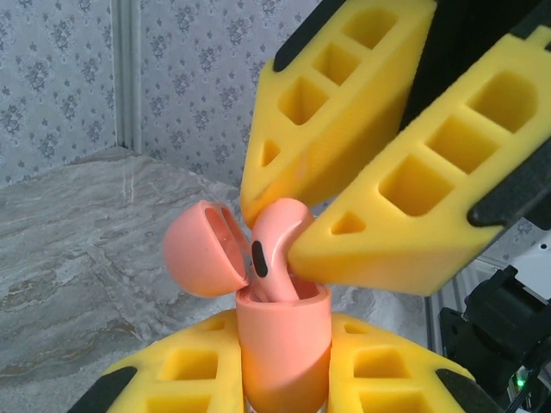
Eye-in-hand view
Taking depth into account, pixel <233, 145> and pixel <503, 391> are 0.642 m apart.
Pixel <492, 331> sits 0.334 m from the camera.
Pixel <177, 57> has a depth from the camera of 0.734 m.
